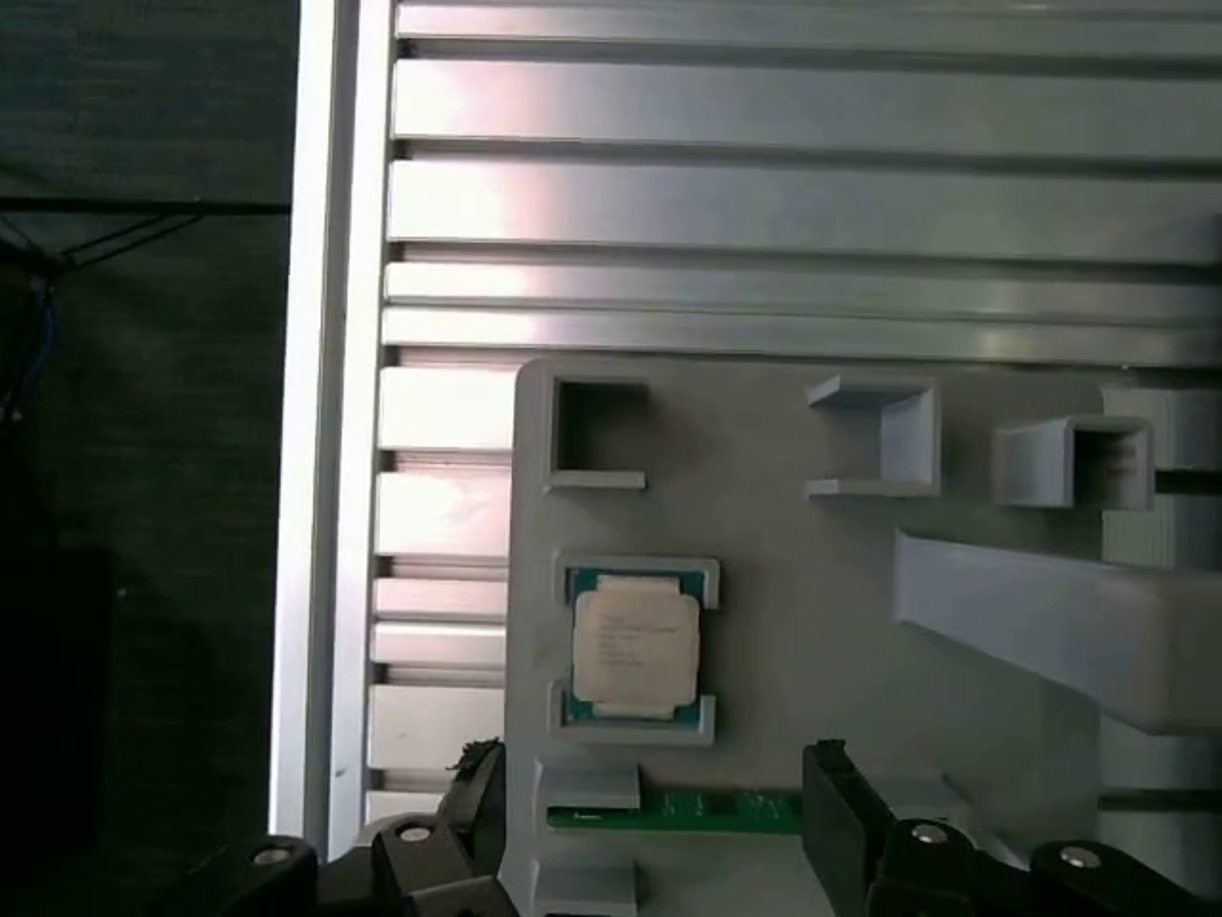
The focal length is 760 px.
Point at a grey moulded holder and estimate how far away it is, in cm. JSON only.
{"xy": [898, 409], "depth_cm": 26.1}
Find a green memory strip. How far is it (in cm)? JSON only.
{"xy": [669, 810], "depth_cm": 25.7}
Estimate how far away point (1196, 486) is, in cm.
28.5
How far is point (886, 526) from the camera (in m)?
0.277
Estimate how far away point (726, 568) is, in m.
0.277
